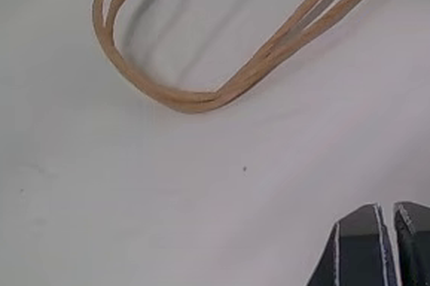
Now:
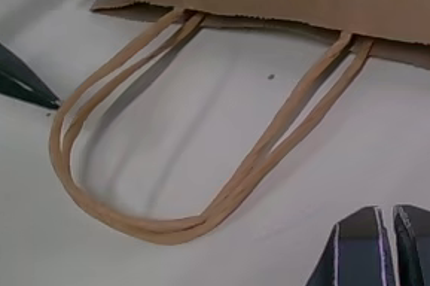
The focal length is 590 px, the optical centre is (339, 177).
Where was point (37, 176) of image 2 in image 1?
[91, 36]
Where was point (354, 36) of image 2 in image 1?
out of view
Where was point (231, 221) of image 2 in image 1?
[242, 100]
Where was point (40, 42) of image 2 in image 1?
out of view
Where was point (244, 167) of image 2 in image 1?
[263, 53]
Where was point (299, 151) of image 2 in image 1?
[315, 45]
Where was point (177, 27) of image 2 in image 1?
out of view
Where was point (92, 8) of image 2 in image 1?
out of view
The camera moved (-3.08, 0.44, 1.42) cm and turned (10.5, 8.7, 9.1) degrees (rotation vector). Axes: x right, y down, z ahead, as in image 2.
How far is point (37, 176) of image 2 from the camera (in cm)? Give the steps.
Match in image 1: (91, 36)
Lens distortion: small
With the camera's turn undone = (91, 36) rotated by (-10.5, -8.7, -9.1) degrees = (-28, 190)
Disparity in x = -28 − 37 = -65 px
Pixels from centre = -28 − 339 = -367 px
Depth = (focal length × move right − pixels from centre × move ahead) / disparity = (590 × (-3.08) − (-367) × 1.42) / (-65) = (-1817.2 − (-521.14)) / (-65) = -1296.06 / (-65) = 19.9 cm
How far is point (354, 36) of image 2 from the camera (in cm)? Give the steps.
Match in image 1: out of view, so can't triangulate
Estimated depth ≈ 21.5 cm
